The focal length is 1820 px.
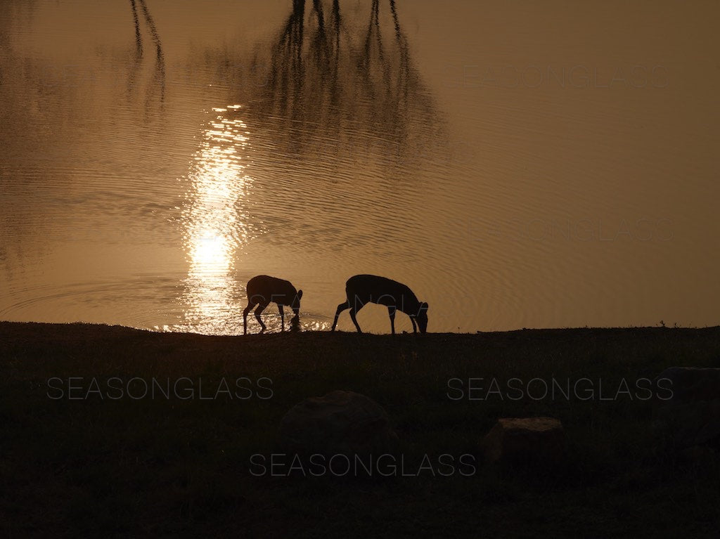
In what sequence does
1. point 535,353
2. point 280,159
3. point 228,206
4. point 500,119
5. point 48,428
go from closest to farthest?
point 48,428 → point 535,353 → point 228,206 → point 280,159 → point 500,119

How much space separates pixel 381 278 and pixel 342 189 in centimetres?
2013

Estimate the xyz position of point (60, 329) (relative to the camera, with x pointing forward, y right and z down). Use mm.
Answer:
(31297, -5162, 1041)

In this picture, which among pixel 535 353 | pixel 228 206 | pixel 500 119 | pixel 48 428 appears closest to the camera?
pixel 48 428

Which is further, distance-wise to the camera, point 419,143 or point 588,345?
point 419,143

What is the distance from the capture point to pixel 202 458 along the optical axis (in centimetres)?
1795

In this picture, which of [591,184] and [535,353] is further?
[591,184]

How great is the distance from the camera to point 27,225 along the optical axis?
152 ft

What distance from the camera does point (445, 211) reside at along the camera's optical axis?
52937 mm

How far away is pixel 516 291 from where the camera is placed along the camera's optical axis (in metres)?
44.2

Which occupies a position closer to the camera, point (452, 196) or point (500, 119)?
point (452, 196)

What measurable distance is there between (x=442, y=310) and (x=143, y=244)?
7923 millimetres

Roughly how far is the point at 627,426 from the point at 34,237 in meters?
27.3

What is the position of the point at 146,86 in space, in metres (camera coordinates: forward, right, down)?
(78.81, -9.25, -7.95)

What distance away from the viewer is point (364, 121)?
7112 cm

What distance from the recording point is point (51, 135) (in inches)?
2478

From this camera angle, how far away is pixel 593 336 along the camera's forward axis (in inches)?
1270

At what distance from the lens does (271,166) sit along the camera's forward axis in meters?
58.7

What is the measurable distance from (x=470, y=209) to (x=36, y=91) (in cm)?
2724

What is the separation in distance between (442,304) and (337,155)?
69.4ft

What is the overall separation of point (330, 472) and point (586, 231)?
118 feet

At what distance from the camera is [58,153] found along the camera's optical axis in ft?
192

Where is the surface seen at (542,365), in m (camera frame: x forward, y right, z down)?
(25.62, 2.57, 1.35)
